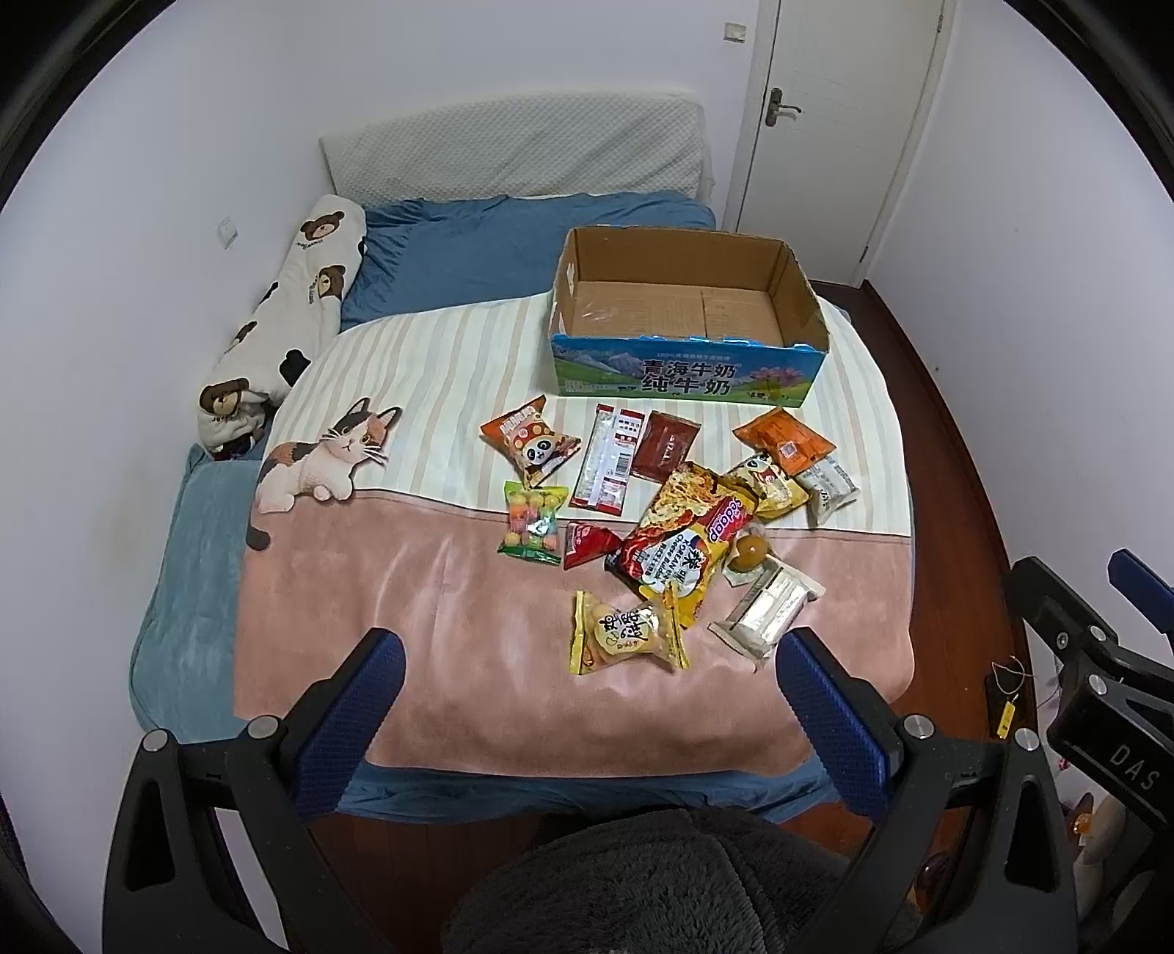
For the yellow pastry pack versus the long red-and-silver sachet in the camera frame, the vertical direction is down.
Vertical direction of the yellow pastry pack from the grey-white wrapper in the frame: down
Which way the yellow bag located at 767,485 moves to reach the printed cat, left or right in the image: left.
The translation of the small red triangular packet located at 588,544 that puts it where the yellow bag located at 767,485 is, in camera coordinates, is 0.203 m to the right, 0.065 m up and 0.008 m back.
The panda-printed orange packet located at 530,441, when compared with the grey-white wrapper in the photo, sits on the left.
